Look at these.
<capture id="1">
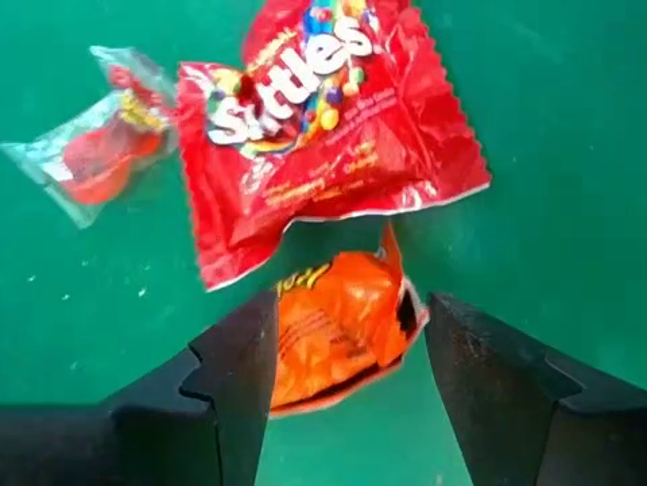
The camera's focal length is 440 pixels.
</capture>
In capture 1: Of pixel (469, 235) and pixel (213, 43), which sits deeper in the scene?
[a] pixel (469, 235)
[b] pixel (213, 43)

b

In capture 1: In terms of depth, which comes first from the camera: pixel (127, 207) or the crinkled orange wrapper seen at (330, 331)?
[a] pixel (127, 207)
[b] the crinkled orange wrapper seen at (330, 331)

b

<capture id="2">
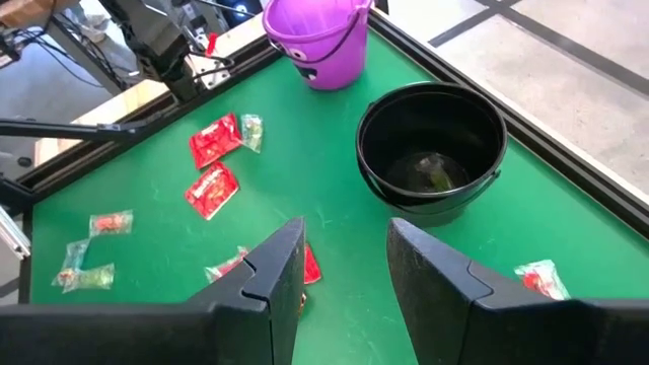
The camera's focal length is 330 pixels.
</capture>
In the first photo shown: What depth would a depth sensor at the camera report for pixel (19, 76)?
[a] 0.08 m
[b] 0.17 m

b

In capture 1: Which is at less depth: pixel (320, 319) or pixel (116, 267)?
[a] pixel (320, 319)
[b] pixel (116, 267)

a

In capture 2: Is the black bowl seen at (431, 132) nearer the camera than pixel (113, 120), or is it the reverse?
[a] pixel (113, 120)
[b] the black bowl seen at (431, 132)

b

